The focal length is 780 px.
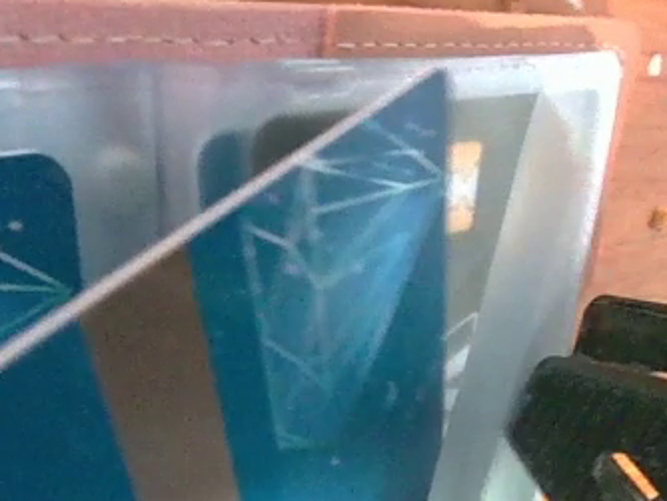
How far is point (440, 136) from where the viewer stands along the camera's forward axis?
0.081 metres

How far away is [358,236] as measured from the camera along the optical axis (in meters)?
0.075

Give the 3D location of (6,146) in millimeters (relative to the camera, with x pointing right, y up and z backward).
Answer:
(-24, 7, -60)

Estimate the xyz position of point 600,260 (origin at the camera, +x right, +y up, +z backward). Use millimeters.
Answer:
(48, -2, -139)

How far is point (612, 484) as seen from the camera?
4.04 inches

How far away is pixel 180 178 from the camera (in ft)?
0.229

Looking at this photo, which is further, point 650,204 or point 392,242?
point 650,204

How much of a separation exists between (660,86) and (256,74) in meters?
0.090

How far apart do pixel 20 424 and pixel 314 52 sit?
0.049 metres

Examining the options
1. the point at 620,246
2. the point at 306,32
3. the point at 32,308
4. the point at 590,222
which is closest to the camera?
the point at 32,308

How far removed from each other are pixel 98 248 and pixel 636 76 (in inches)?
3.89

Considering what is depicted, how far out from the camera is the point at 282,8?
0.266 ft

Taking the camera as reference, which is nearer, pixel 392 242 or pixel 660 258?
pixel 392 242

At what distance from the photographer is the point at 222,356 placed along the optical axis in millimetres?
64

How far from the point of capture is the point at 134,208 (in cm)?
6.7

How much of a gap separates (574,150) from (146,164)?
0.064m

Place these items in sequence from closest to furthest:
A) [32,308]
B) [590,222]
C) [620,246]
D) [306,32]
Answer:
[32,308] → [306,32] → [590,222] → [620,246]

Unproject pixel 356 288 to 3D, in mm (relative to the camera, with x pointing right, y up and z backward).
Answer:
(2, -4, -76)

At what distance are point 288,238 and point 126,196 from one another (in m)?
0.014

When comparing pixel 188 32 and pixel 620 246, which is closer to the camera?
pixel 188 32

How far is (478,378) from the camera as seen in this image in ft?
0.350

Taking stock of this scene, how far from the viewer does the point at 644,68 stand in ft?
0.432
